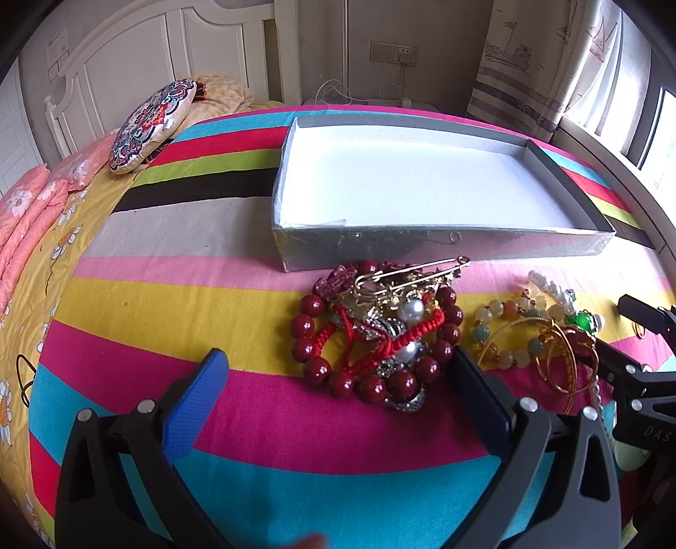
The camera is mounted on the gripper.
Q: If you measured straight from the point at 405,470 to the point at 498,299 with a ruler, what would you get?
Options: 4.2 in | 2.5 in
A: 4.2 in
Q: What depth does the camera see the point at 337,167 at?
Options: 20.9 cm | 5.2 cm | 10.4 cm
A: 20.9 cm
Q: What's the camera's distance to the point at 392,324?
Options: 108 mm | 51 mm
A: 108 mm
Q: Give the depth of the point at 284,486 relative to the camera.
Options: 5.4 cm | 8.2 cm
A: 8.2 cm
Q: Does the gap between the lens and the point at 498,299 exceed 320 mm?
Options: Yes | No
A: No
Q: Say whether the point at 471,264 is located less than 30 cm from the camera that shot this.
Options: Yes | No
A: Yes
